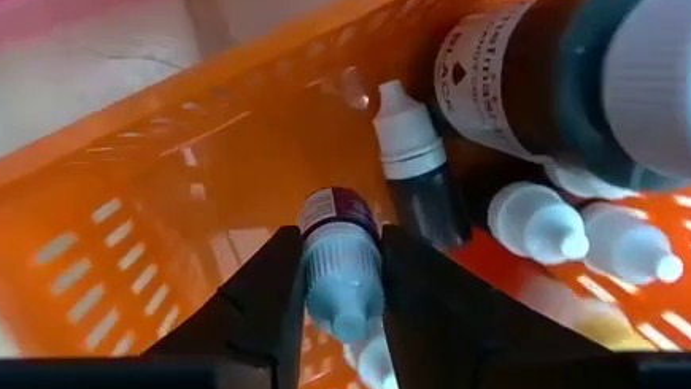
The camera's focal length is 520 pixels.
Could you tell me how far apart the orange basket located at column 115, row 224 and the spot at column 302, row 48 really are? 0.075 m
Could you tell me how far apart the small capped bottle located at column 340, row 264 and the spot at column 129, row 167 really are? 0.076 m
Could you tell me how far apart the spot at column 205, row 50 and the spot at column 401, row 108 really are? 0.057 m
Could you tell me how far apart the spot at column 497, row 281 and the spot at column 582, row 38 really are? 0.076 m
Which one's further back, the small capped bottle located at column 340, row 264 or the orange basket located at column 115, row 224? The orange basket
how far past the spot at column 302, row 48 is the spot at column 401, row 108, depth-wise 0.043 m
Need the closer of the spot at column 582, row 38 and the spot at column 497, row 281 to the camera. The spot at column 582, row 38
